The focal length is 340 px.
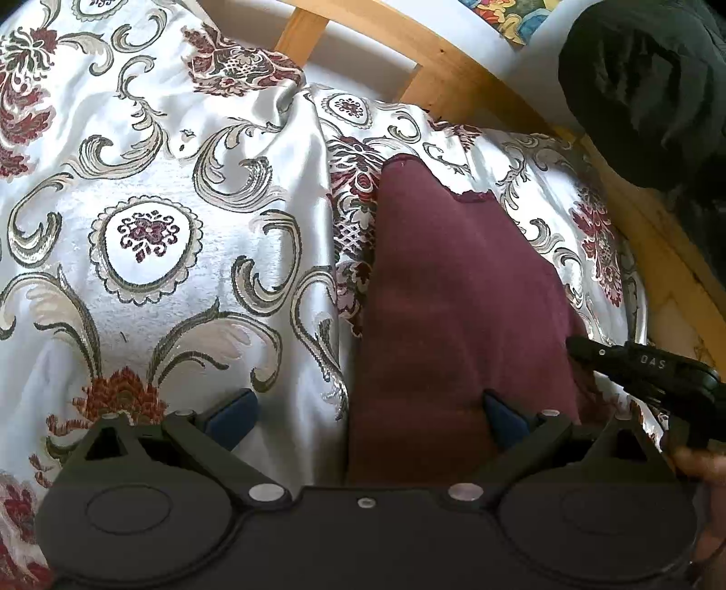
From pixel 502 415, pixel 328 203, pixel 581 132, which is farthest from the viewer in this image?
pixel 581 132

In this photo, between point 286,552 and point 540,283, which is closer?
point 286,552

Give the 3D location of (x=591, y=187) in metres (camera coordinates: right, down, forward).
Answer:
(0.330, -0.183, 0.392)

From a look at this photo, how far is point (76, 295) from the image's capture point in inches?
4.44

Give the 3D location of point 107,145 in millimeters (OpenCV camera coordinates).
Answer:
(-178, -114, 159)

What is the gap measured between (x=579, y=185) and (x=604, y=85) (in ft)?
0.560

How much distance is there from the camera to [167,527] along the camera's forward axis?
0.043 m

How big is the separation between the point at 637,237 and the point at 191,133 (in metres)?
0.620

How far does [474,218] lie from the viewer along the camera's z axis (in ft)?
0.793

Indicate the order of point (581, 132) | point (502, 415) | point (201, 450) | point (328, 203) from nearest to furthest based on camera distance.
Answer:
point (201, 450)
point (502, 415)
point (328, 203)
point (581, 132)

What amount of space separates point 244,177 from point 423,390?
0.578ft

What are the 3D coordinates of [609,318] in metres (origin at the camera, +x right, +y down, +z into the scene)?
(0.303, 0.008, 0.345)

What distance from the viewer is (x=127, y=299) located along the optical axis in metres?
0.128

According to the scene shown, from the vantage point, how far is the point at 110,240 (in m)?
0.130

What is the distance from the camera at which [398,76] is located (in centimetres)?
39.2

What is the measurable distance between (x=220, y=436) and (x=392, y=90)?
48.1cm

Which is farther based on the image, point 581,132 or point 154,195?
point 581,132

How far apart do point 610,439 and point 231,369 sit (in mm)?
148

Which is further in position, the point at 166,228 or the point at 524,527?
the point at 166,228

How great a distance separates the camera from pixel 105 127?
0.527ft

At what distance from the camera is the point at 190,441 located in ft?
0.249

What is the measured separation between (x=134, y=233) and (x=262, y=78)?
256mm

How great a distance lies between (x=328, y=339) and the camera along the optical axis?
163 millimetres
